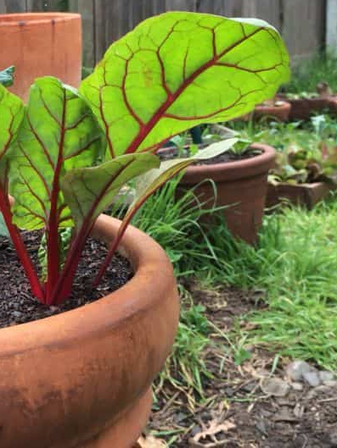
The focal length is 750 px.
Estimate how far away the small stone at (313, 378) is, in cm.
182.7
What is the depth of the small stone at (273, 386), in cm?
180.3
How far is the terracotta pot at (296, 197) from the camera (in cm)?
312.7
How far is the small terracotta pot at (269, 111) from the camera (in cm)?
450.4
